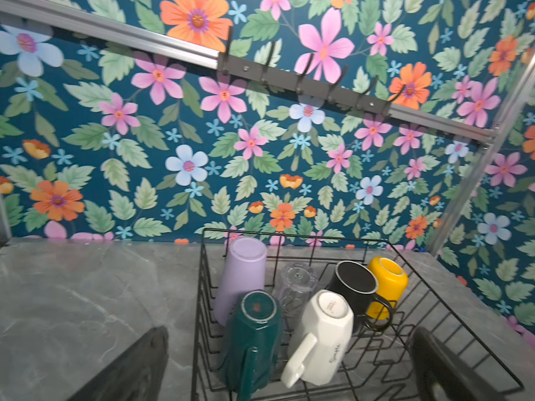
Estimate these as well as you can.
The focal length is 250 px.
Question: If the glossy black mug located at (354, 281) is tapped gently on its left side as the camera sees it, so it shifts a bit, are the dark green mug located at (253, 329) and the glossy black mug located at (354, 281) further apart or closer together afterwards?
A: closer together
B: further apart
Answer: B

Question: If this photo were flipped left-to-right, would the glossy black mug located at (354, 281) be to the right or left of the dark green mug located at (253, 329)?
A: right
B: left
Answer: B

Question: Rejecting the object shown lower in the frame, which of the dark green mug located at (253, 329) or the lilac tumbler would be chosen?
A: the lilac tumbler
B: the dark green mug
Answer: A

